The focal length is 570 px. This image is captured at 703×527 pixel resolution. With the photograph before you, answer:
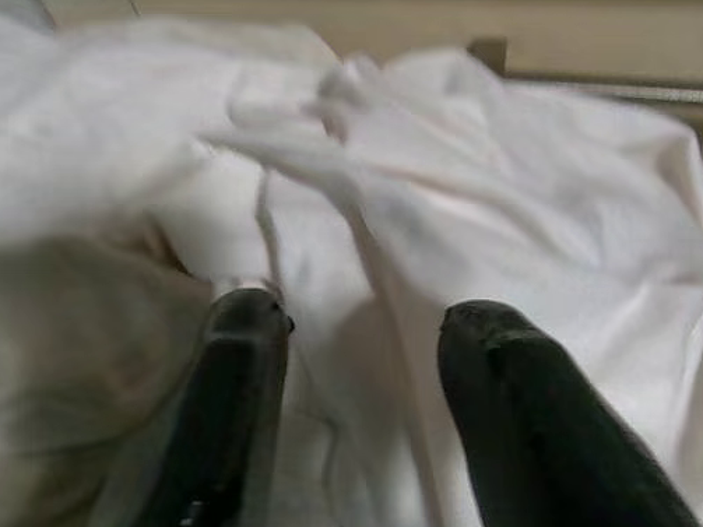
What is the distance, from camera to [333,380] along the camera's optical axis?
0.400 feet

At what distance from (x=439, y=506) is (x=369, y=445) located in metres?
0.02

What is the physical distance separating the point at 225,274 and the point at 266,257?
0.01 m

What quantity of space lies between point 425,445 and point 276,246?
64mm

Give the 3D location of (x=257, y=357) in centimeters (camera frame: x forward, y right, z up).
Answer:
(7.6, -1.3, -1.3)

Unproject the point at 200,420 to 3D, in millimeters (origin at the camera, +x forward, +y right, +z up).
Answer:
(64, -17, -18)

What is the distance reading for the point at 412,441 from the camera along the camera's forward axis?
111 millimetres

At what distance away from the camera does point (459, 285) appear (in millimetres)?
128

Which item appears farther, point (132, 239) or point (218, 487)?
point (132, 239)

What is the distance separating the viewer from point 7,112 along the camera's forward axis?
0.701ft

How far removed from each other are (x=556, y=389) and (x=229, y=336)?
4.3 centimetres

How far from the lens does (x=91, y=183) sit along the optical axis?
0.664ft

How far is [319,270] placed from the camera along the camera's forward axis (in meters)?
0.14

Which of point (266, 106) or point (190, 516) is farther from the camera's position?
point (266, 106)

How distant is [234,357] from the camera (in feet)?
0.24

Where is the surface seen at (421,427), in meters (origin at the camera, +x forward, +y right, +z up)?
(0.111, 0.013, -0.032)

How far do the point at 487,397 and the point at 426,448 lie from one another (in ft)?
0.12

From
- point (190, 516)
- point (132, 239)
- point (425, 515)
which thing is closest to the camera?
point (190, 516)

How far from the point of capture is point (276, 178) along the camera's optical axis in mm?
169

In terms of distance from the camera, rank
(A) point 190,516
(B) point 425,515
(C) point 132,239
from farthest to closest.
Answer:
(C) point 132,239
(B) point 425,515
(A) point 190,516

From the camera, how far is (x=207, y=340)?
7.8cm

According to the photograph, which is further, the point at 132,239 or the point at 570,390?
the point at 132,239

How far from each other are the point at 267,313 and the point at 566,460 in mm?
46
